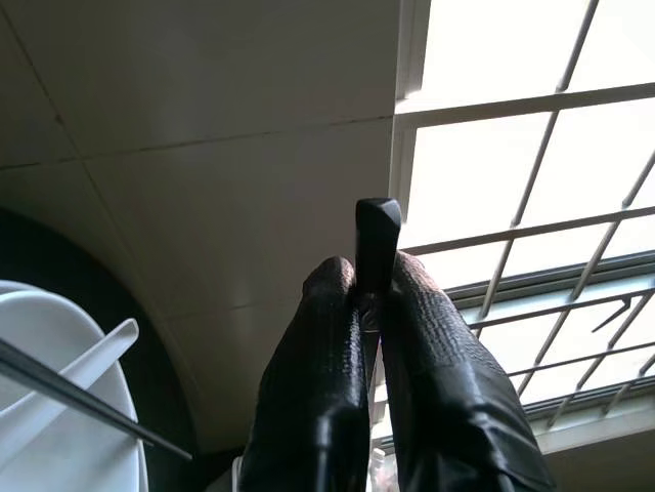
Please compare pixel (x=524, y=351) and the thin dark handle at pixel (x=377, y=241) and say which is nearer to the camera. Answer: The thin dark handle at pixel (x=377, y=241)
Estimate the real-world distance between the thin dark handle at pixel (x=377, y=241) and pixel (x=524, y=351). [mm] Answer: 942 mm
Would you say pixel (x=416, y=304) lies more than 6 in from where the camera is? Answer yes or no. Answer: No
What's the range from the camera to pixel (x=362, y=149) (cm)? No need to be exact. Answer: 35 cm
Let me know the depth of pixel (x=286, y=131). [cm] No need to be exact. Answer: 33 cm
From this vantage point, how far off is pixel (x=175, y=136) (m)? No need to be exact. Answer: 0.32 m
